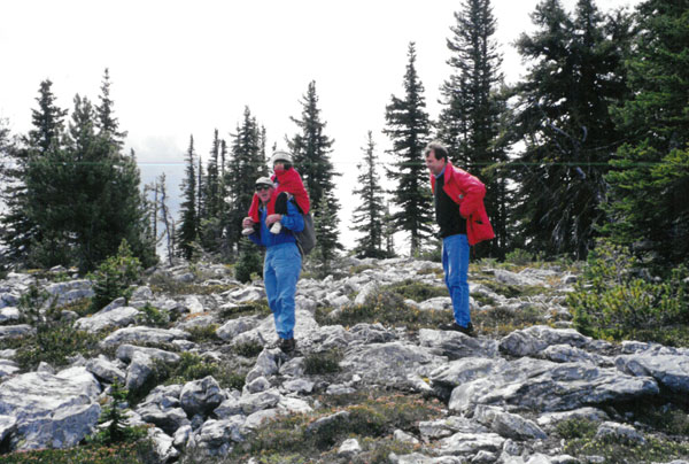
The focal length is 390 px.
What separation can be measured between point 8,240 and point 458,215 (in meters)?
30.7

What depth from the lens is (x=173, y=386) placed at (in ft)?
14.8

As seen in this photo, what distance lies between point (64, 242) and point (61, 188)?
243cm

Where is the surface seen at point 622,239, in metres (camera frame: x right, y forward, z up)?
(4.91, 6.91, -0.13)

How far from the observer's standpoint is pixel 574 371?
379 centimetres

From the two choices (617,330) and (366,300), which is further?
(366,300)

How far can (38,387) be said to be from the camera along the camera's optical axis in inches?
158

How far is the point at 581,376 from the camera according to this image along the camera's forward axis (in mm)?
3736

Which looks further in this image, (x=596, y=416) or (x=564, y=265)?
(x=564, y=265)

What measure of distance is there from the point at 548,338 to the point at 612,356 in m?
0.69

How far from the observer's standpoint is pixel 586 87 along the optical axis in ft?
52.6

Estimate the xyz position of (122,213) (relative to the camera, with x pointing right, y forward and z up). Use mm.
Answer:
(-8807, 15531, 751)

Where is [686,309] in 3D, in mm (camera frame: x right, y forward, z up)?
(4976, 5707, -1129)

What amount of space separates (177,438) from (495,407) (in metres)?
2.88

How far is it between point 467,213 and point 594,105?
14463mm

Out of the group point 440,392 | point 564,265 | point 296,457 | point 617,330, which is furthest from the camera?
point 564,265

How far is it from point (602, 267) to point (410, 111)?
854 inches

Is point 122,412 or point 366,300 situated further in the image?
point 366,300

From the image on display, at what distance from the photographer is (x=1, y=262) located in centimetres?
1909

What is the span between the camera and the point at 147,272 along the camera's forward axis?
14922 mm

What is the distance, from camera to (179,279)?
13.4 metres

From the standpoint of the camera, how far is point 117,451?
3131 millimetres

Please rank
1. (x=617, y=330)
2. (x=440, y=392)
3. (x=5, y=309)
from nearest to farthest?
(x=440, y=392) < (x=617, y=330) < (x=5, y=309)
